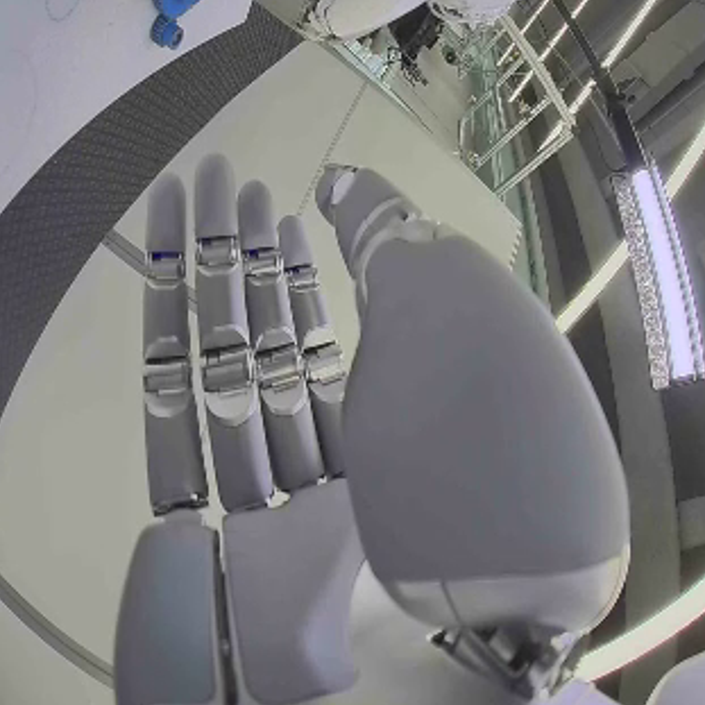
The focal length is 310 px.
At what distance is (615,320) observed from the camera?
6.096 feet

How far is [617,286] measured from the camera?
184.0 cm

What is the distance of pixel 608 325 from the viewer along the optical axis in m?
1.92

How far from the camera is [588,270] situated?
2.12m

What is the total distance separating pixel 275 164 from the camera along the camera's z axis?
1.15 metres

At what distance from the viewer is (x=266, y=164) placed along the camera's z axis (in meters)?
1.14

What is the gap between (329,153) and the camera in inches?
48.44

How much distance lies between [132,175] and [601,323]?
2.84 m

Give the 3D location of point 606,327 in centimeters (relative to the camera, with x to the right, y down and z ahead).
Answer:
(202.2, -9.0, 194.4)

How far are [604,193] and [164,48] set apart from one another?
3124 millimetres

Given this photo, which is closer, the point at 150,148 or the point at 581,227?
the point at 150,148

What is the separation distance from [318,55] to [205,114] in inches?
41.01

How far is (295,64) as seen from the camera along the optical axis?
1.06 metres

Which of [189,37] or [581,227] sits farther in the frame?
[581,227]

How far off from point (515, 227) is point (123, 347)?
192.9 cm

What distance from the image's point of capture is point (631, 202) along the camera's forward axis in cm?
44.5

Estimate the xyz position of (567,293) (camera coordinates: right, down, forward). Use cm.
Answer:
(191.1, -36.8, 229.7)

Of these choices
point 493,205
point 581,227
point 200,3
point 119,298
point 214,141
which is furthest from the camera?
point 581,227

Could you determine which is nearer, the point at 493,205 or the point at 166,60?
the point at 166,60

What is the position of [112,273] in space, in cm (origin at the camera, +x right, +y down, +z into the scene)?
(-69.1, -15.4, 72.3)

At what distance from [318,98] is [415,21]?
104.7 cm

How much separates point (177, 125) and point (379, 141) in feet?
3.85

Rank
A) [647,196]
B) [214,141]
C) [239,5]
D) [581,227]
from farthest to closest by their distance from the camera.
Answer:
[581,227]
[214,141]
[647,196]
[239,5]
